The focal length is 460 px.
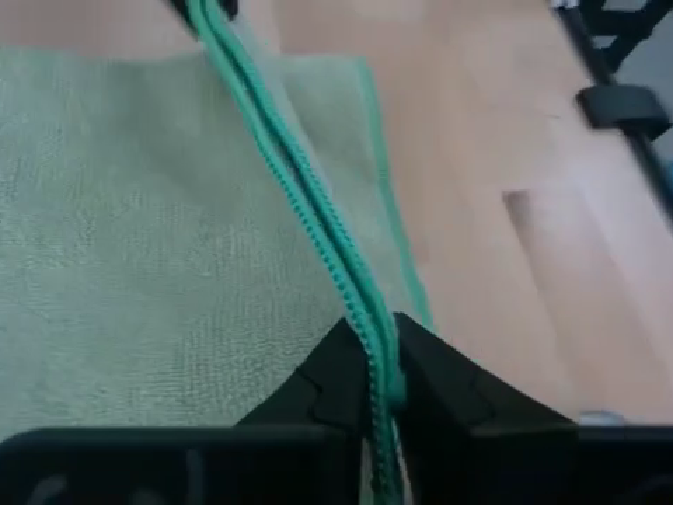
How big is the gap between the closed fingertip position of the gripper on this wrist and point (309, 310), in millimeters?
55

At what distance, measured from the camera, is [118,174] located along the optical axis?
0.574 ft

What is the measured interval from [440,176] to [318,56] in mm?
85

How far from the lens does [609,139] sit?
251mm

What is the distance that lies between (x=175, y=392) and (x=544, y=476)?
12.9 cm

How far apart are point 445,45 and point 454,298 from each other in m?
0.155

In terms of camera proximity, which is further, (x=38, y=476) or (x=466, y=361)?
(x=466, y=361)

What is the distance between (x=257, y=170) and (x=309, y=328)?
69 millimetres

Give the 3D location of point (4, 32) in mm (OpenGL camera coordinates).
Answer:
(-152, 101, -207)

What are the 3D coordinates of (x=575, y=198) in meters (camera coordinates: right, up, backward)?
(0.120, 0.027, -0.228)

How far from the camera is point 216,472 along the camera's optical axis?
0.116 ft

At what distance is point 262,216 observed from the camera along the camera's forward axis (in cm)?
17.6

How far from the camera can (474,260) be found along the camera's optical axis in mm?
201

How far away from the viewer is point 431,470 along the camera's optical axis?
0.074 meters

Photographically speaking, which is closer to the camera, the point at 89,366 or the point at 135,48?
the point at 89,366

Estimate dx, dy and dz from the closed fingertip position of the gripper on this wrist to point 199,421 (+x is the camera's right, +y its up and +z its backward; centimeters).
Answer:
(-5.4, -3.4, -3.4)

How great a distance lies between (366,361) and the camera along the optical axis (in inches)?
3.26

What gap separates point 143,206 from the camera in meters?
0.171

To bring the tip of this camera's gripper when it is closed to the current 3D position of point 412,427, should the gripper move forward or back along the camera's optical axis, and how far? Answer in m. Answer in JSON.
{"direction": "back", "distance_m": 0.026}

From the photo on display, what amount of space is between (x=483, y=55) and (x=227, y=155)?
16.8cm

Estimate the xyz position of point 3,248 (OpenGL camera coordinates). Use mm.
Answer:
(-115, 1, -155)

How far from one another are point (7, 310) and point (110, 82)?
102mm

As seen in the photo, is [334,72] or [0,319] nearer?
[0,319]

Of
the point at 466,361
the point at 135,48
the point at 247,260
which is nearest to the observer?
the point at 466,361

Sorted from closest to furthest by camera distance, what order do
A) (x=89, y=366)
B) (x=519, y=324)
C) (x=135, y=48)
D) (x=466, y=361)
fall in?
(x=466, y=361) → (x=89, y=366) → (x=519, y=324) → (x=135, y=48)

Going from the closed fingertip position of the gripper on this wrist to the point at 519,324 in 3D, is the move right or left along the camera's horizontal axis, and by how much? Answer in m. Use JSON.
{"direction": "right", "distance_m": 0.067}

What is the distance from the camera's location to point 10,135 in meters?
0.172
